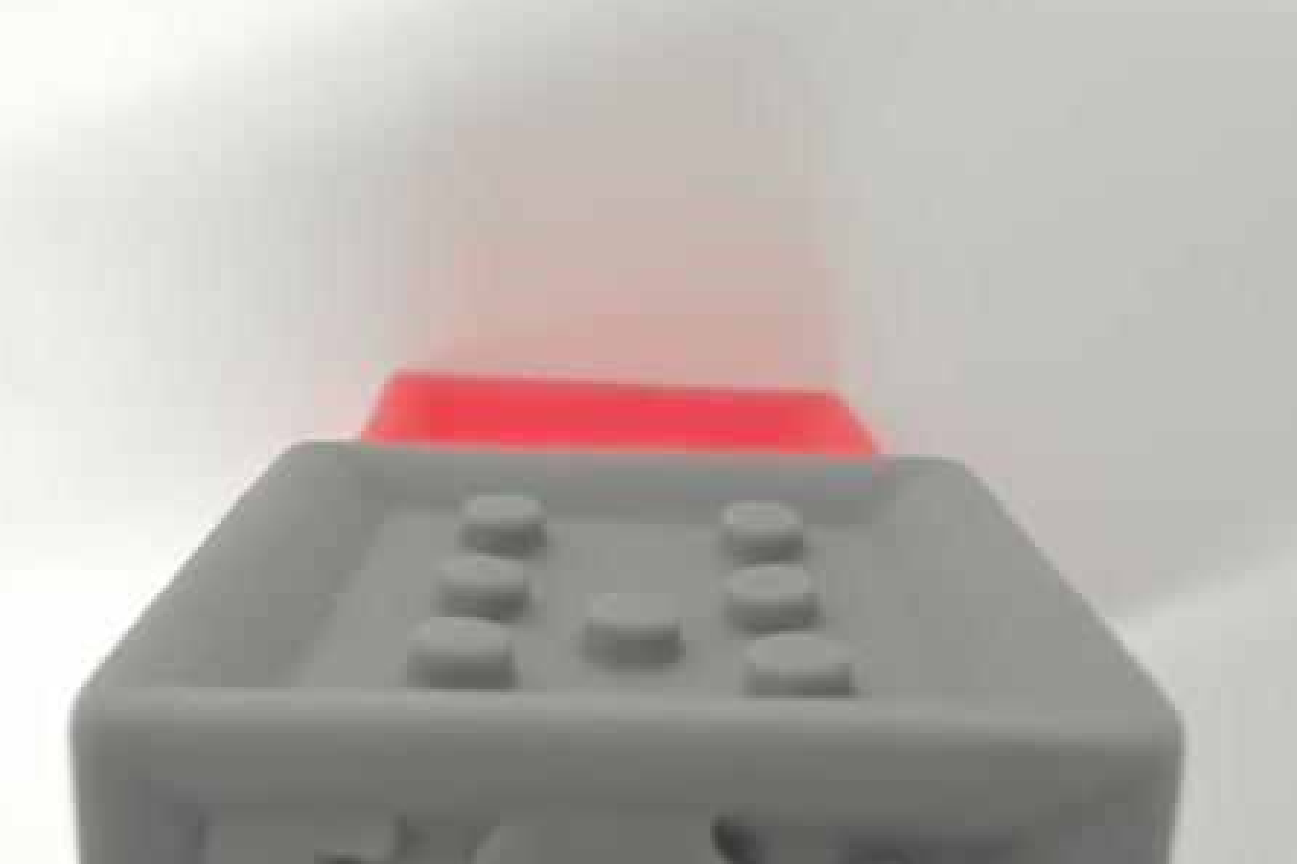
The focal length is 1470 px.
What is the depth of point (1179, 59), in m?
0.162
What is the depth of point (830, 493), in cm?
11.6
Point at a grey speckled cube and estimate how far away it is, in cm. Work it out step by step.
Position in the image: (615, 850)
Opposite edges: (82, 845), (1167, 845)
Span in pixels = 1167 - 82 = 1085 px
Physical span ≈ 5.4 cm
Depth = focal length · physical span / span in pixels = 1470 · 5.4 / 1085 = 7.3 cm
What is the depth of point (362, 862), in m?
0.074
